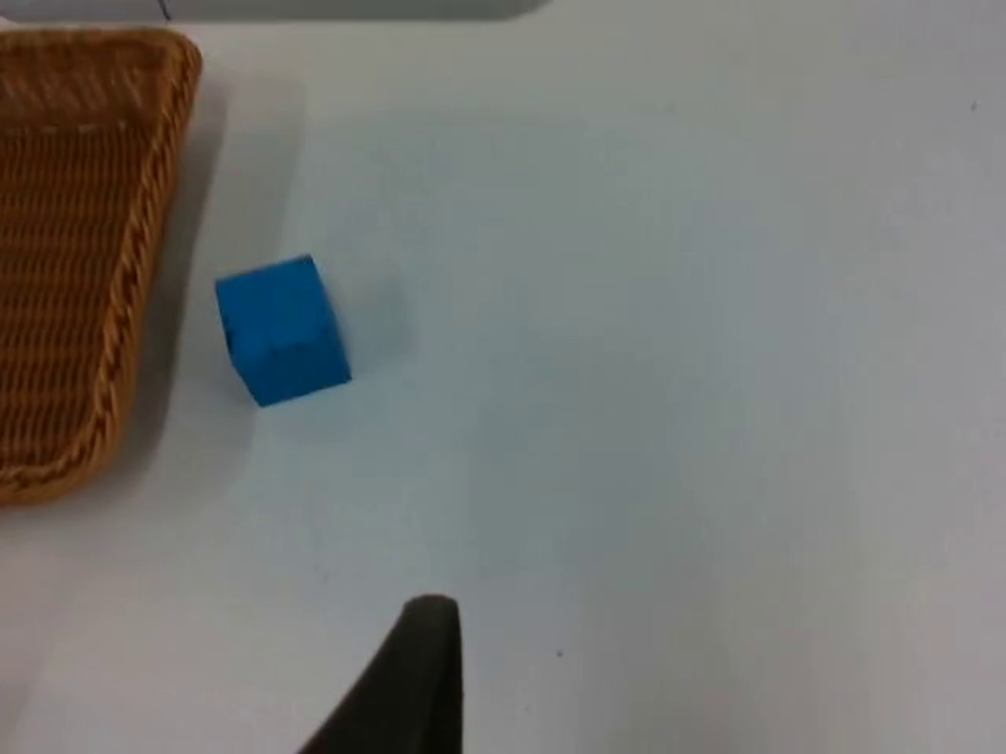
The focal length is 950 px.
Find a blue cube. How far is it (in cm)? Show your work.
Position in the image: (282, 330)
Edges: (262, 267), (299, 395)
Size in pixels = √((299 - 262)² + (395 - 267)²) = 133 px
True size ≈ 6.6 cm
Distance = focal length × true size / size in pixels = 950 × 6.6 / 133 = 47.1 cm
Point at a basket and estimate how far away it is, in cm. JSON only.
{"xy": [80, 266], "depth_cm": 52.5}
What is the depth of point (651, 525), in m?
0.45
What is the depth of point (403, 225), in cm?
54.3
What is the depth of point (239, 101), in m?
0.60
